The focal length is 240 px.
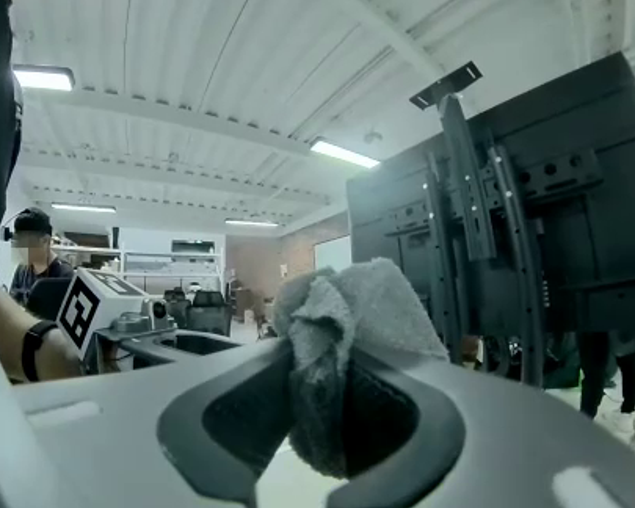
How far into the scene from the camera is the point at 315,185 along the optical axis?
4.183m

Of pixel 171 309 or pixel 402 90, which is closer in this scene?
pixel 402 90

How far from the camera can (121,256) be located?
3.812 metres

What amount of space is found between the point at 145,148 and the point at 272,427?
354.4 cm

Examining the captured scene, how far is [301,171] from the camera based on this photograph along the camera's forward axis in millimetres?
3620

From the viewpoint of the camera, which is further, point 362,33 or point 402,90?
point 402,90

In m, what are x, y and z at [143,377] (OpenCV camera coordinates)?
(-0.055, 0.041, 0.063)

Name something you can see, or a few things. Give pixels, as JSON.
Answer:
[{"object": "bunched grey cloth", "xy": [358, 297]}]

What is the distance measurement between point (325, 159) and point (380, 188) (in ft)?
7.814

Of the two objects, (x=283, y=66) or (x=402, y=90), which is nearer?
(x=283, y=66)

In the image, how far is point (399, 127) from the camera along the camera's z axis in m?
2.499

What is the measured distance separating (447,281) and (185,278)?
16.751ft

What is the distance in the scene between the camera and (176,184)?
3.272 meters

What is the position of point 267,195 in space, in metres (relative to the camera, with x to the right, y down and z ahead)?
(-0.924, -1.063, 4.166)

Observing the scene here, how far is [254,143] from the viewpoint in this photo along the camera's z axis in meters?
2.409

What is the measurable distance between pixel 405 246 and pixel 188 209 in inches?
197.20

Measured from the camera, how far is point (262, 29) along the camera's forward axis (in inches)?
47.07

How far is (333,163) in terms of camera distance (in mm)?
3389
